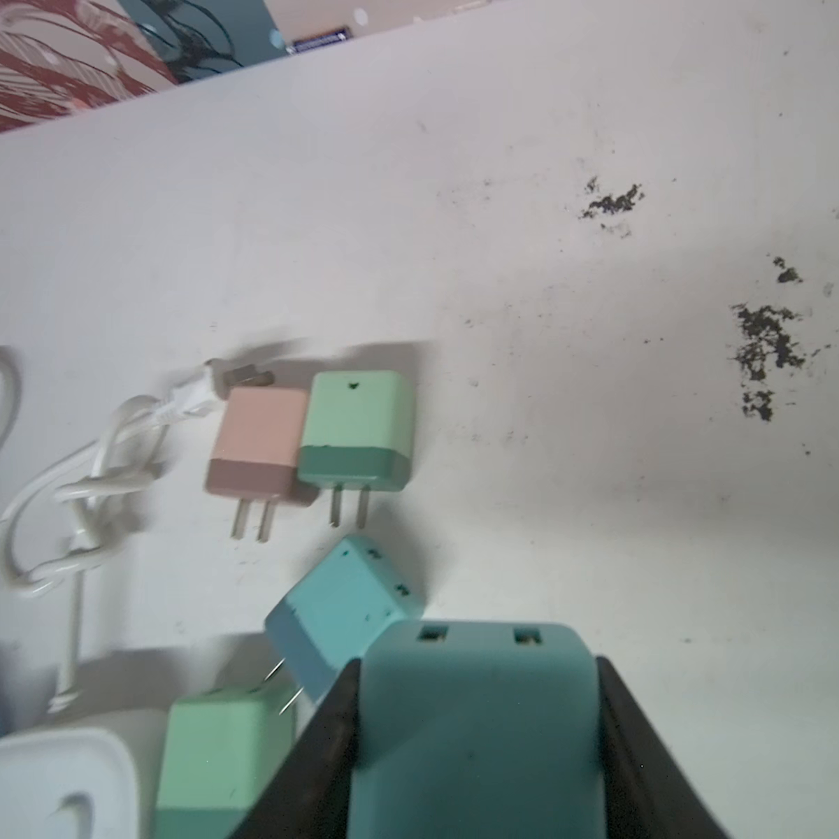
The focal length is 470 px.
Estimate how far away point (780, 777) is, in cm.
15.6
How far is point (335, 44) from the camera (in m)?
0.290
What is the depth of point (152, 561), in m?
0.222
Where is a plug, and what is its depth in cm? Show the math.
Location: (254, 459)
Endpoints: (258, 541), (263, 387)
Size in the image = √((263 - 258)² + (541 - 387)²) = 154 px
Real size ≈ 6.5 cm
Depth = focal length · real size / size in the image = 470 · 6.5 / 154 = 19.8 cm
